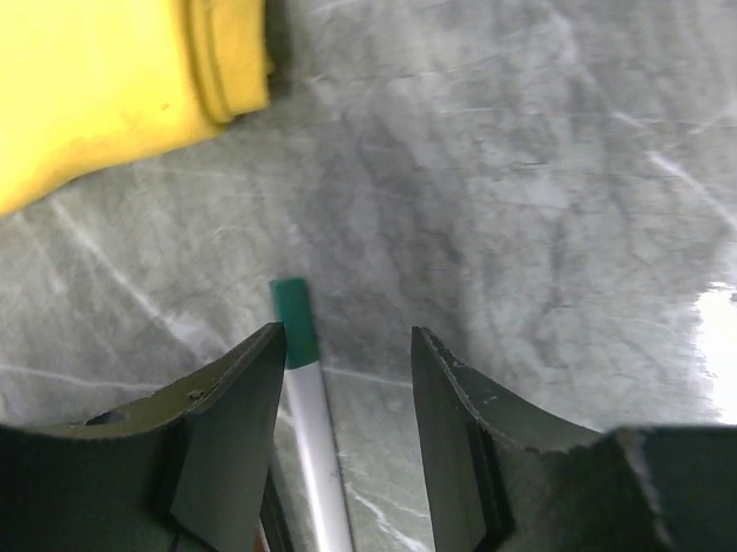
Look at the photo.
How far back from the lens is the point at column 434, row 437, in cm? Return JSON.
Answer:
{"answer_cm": 10.1}
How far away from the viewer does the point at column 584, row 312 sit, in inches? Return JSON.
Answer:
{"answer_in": 5.4}
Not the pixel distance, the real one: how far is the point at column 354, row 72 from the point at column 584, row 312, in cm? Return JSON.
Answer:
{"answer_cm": 10.4}
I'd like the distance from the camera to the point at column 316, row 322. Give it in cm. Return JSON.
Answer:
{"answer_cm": 16.4}
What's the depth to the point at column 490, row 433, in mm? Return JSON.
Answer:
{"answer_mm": 67}
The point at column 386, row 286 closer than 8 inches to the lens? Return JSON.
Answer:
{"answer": true}
